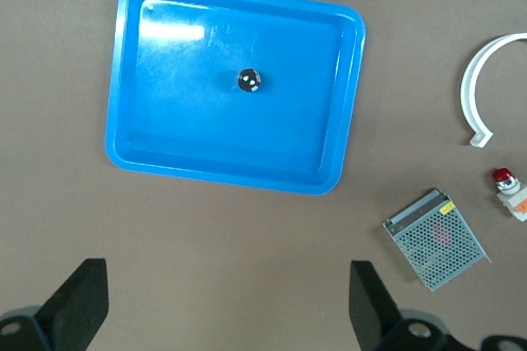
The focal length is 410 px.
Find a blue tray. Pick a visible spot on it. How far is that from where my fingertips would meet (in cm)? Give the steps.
Where the fingertips would meet: pixel (228, 282), depth ~ 16.4 cm
Blue tray: pixel (183, 119), depth ~ 59.6 cm
Ahead = object depth - fingertip depth = 59.6 - 16.4 = 43.2 cm
Right of the fingertips ~ -9.2 cm
Down from the fingertips ~ -7.3 cm
Distance = sqrt(ahead**2 + right**2 + down**2) = sqrt(43.2**2 + (-9.2)**2 + (-7.3)**2) = 44.8 cm
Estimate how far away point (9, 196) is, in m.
0.60
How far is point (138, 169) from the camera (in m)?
0.58
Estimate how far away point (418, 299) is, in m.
0.65
